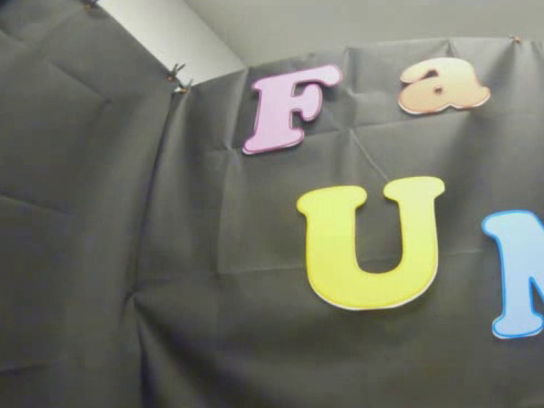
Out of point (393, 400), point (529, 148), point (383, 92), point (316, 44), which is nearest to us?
point (393, 400)

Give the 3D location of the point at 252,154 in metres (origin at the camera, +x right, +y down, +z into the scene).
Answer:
(-0.062, -0.167, 1.040)

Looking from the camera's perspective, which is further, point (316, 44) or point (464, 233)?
point (316, 44)

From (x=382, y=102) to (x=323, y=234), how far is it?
477 mm

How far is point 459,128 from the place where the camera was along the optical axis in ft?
2.649

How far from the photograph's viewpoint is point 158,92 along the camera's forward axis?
130.3 centimetres

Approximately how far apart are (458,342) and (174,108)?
1.290 m

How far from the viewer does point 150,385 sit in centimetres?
86.8

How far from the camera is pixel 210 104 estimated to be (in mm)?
1254

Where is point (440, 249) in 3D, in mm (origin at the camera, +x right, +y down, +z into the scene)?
(363, 104, 696)

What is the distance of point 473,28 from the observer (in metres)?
2.045

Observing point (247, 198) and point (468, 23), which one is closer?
point (247, 198)

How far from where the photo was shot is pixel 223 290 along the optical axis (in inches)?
34.43

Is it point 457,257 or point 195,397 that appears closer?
point 457,257

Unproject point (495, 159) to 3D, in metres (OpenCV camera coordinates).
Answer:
(0.519, -0.150, 0.727)

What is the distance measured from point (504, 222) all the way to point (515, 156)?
210 millimetres

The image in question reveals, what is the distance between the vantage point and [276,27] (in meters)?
2.490

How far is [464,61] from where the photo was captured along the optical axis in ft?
3.021

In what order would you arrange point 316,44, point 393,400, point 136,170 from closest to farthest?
point 393,400, point 136,170, point 316,44

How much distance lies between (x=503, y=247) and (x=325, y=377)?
52.7cm

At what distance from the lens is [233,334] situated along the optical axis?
0.819 metres

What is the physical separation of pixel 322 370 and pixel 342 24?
2622mm

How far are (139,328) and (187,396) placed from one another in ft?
0.857
